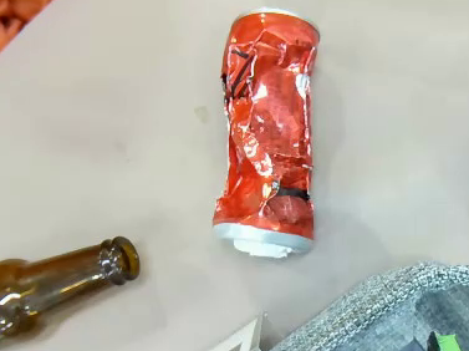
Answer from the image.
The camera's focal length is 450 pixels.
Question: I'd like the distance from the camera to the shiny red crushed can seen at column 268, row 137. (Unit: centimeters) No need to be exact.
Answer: Approximately 22 cm.

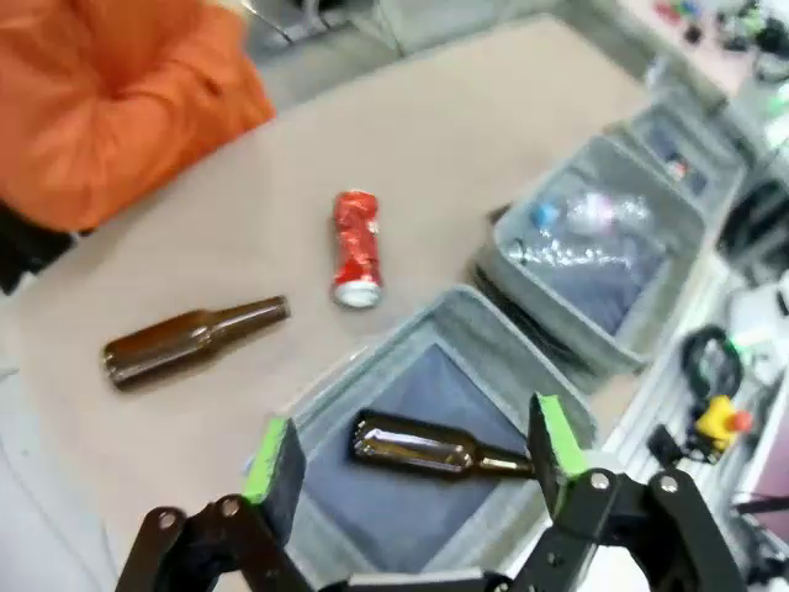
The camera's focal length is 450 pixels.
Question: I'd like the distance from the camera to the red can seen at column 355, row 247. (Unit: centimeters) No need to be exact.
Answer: Approximately 47 cm.

